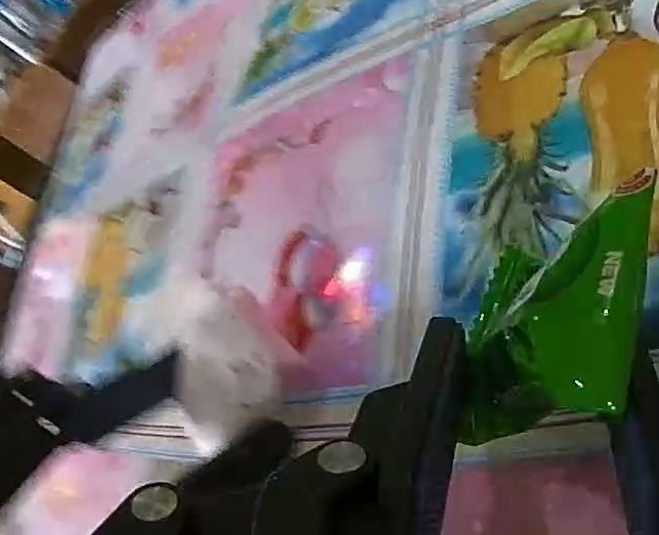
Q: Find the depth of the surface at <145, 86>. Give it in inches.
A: ~18 in
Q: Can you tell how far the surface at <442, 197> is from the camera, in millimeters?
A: ~186 mm
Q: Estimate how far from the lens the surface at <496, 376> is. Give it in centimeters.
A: ~11 cm
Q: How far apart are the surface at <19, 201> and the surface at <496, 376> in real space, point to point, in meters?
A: ~2.28 m
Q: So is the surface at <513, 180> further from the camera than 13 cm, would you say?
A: yes
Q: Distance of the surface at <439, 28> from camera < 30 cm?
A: yes
